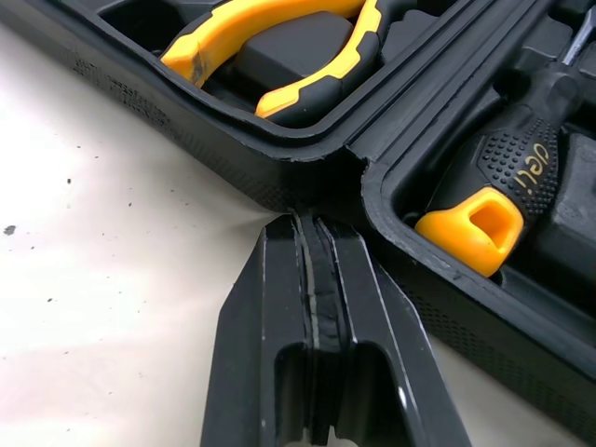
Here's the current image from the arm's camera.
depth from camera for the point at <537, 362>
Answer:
0.067 meters
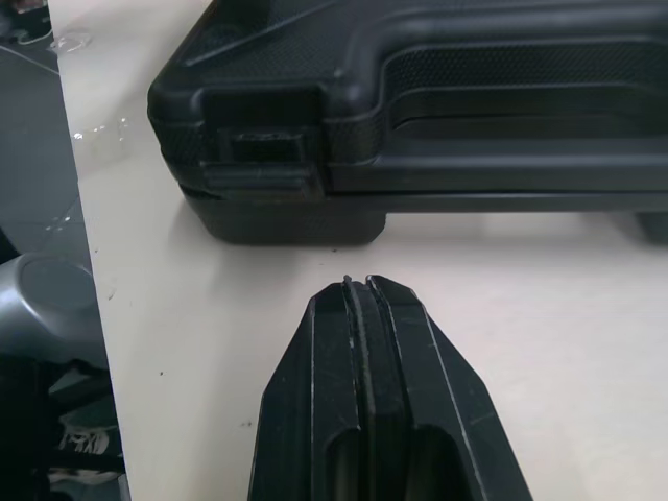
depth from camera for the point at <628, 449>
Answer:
0.104 meters
